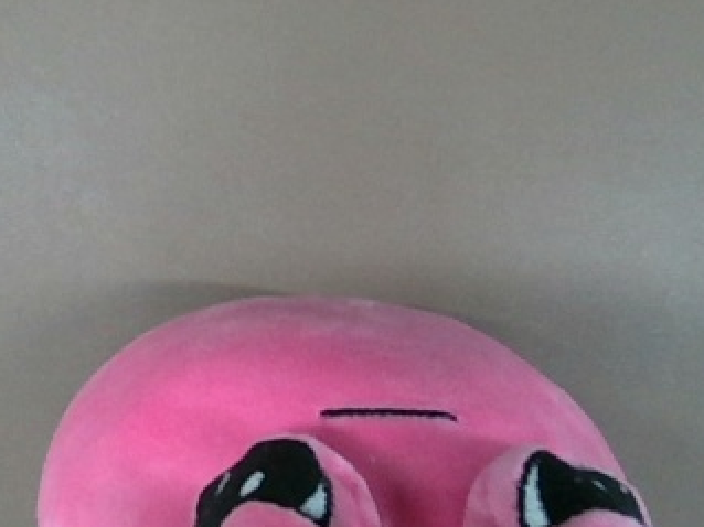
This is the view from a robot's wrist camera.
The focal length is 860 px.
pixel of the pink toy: (305, 398)
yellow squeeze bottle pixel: not visible
